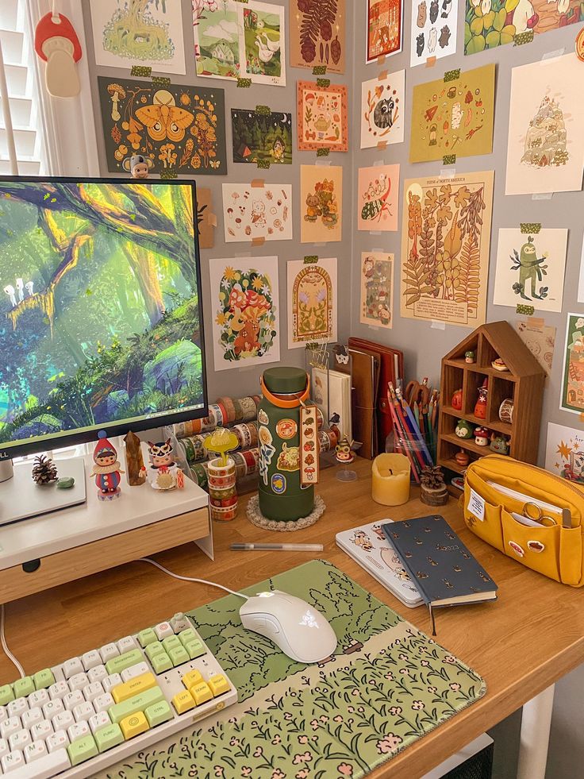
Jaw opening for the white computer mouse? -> A gripper closing on the white computer mouse needs an opening of about 6.0 cm.
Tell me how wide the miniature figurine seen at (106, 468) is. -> Measured across, the miniature figurine seen at (106, 468) comes to 3.9 cm.
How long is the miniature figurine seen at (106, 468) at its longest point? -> In real life, the miniature figurine seen at (106, 468) is about 9.5 cm long.
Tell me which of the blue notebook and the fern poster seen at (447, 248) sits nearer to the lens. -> Looking at the blue notebook and the fern poster seen at (447, 248), the camera sits closer to the blue notebook.
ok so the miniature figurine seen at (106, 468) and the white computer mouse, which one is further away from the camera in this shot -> As for the miniature figurine seen at (106, 468) and the white computer mouse, the farther away is the miniature figurine.
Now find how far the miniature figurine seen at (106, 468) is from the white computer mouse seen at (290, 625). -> The vector from the white computer mouse seen at (290, 625) to the miniature figurine seen at (106, 468) has a length of 34.3 cm.
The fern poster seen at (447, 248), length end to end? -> The true length of the fern poster seen at (447, 248), not its pixel size, is 23.2 cm.
